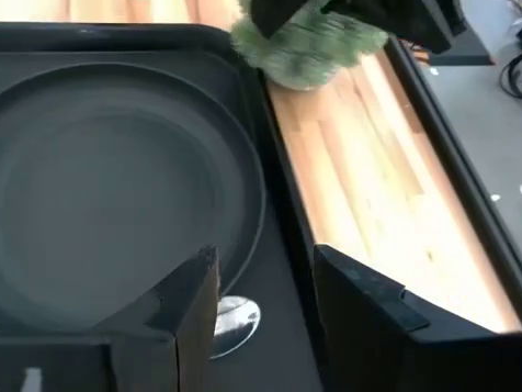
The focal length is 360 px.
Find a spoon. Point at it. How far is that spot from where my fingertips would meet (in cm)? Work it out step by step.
Where the fingertips would meet: at (271, 257), depth: about 10.9 cm
Spoon: at (237, 321), depth: about 26.2 cm
Forward = object depth - fingertip depth = 26.2 - 10.9 = 15.3 cm
Right of the fingertips: about -1.0 cm
Down from the fingertips: about 7.3 cm
Straight-line distance = sqrt(forward^2 + right^2 + down^2) = sqrt(15.3^2 + (-1.0)^2 + 7.3^2) = 17.0 cm
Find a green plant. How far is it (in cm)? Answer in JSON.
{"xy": [320, 42], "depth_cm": 27.7}
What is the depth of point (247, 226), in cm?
29.8
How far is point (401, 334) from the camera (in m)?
0.060
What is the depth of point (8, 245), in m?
0.270
